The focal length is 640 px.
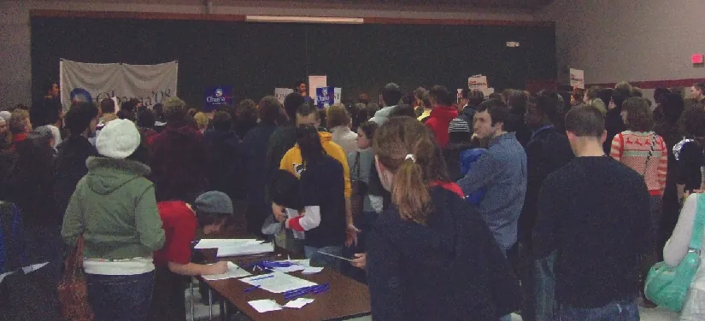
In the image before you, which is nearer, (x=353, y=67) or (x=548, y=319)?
(x=548, y=319)

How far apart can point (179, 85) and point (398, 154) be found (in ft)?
35.2

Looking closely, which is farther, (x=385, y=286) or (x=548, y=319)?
(x=548, y=319)

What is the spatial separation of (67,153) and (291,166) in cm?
139

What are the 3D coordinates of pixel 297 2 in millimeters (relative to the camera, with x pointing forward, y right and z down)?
(12812, -1097, -3161)

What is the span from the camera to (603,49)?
13445 mm

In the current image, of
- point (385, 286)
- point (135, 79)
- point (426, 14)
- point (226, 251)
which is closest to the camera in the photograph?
point (385, 286)

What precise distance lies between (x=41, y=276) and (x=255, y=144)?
189 centimetres

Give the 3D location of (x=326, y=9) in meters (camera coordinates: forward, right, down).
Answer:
(13.10, -0.54, -3.09)

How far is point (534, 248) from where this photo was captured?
2549mm

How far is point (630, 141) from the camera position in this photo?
13.8ft

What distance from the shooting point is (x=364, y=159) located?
4590 millimetres

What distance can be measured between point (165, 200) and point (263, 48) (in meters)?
9.57

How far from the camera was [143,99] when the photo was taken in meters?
11.3

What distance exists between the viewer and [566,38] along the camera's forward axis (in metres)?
14.5

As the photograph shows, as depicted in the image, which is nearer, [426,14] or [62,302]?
[62,302]

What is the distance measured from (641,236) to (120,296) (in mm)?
2156

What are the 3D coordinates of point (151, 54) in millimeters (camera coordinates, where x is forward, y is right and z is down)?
(11602, -3646, -1932)

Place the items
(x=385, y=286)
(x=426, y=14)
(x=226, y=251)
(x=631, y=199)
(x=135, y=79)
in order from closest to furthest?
(x=385, y=286)
(x=631, y=199)
(x=226, y=251)
(x=135, y=79)
(x=426, y=14)

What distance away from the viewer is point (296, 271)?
3230 mm

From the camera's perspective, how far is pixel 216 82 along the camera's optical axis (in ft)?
39.8

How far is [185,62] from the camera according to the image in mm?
11867

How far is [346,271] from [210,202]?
4.73 ft
